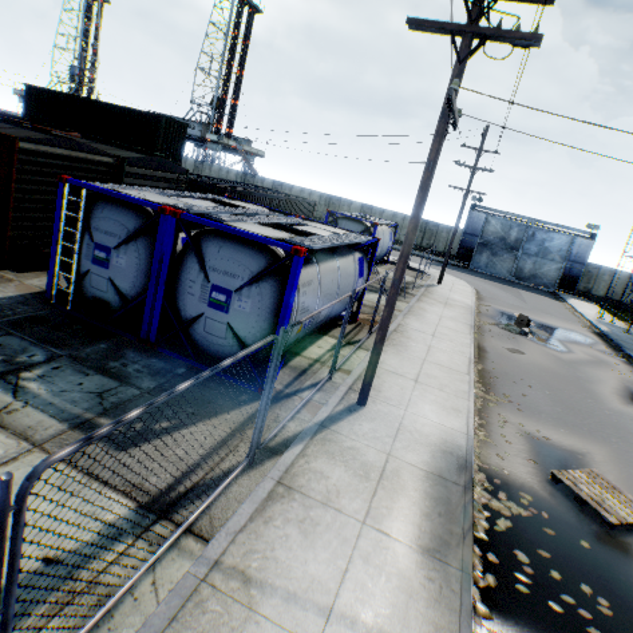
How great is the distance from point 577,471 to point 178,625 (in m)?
8.03

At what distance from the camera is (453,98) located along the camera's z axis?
21.9ft

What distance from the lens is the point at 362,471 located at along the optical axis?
715 centimetres

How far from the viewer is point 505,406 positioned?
1162cm

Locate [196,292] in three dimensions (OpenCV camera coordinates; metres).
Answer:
(-2.44, -0.52, 8.77)

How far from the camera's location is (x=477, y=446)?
9164 mm

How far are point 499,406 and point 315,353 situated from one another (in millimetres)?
5113

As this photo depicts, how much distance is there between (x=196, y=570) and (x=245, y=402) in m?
3.59

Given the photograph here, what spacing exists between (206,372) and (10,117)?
1284 cm

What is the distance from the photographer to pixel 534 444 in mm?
9911

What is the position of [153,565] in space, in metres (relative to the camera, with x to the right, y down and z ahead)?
(-1.71, 2.60, 4.80)

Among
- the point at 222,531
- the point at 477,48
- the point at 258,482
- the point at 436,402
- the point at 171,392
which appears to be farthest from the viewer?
the point at 436,402

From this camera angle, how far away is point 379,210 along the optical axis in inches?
1782

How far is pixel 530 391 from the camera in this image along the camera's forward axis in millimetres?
13166

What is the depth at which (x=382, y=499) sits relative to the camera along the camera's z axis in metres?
6.63

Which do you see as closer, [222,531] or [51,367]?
[222,531]

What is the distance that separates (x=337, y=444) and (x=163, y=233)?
539cm

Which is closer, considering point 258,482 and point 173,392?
point 173,392

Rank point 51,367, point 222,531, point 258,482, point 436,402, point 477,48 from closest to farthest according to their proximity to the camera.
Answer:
point 222,531 → point 258,482 → point 477,48 → point 51,367 → point 436,402

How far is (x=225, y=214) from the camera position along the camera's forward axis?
33.4ft

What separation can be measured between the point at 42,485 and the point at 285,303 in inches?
175

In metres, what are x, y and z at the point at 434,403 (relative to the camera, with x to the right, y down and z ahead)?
(2.78, 2.01, 10.22)

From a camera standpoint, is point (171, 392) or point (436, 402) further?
point (436, 402)
